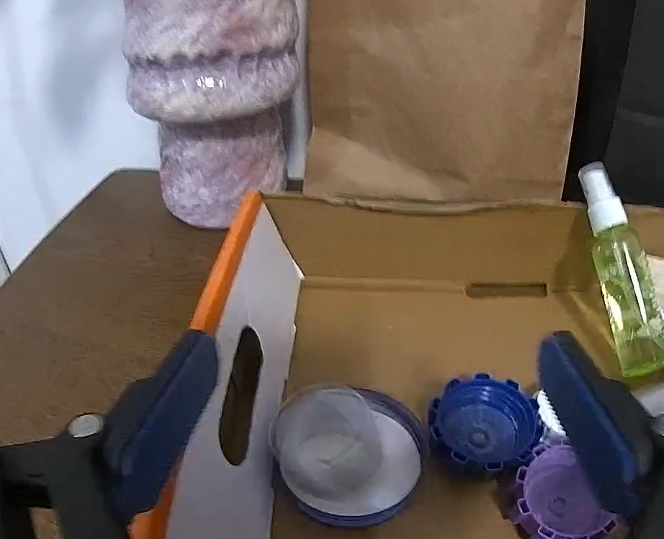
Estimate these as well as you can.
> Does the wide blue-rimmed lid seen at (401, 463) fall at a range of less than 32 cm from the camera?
Yes.
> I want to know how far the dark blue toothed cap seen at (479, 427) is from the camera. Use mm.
I'd say 185 mm.
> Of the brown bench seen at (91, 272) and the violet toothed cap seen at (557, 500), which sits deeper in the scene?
That would be the brown bench.
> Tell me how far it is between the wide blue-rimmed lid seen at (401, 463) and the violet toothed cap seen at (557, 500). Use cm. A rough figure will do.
Close to 7 cm.
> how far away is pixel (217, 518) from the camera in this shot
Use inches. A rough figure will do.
It's 5 in away.
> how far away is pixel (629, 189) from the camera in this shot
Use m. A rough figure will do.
Maybe 0.25 m.
